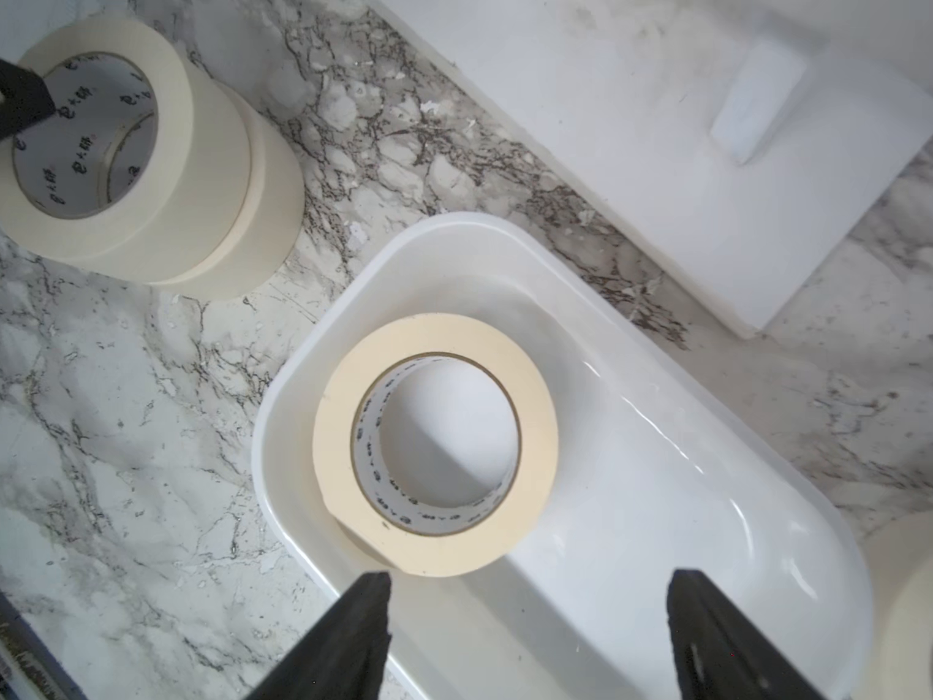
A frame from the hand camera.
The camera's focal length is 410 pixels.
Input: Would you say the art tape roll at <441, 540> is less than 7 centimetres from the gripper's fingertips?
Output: No.
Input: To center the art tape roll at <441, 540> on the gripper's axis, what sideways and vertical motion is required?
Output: 3.4 centimetres left / 5.4 centimetres down.
